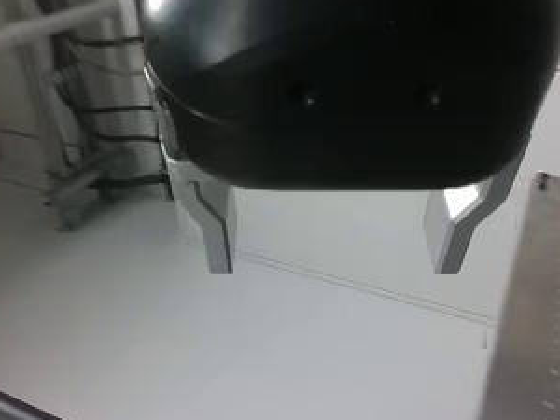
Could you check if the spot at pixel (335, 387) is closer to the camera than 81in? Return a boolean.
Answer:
true
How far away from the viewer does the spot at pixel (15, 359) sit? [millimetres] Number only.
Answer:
1462
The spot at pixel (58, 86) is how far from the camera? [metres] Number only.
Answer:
1.819
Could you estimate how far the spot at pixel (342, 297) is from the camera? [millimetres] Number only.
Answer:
1622
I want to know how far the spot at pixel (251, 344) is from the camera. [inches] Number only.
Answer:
57.8
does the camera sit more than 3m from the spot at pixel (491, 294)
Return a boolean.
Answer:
false
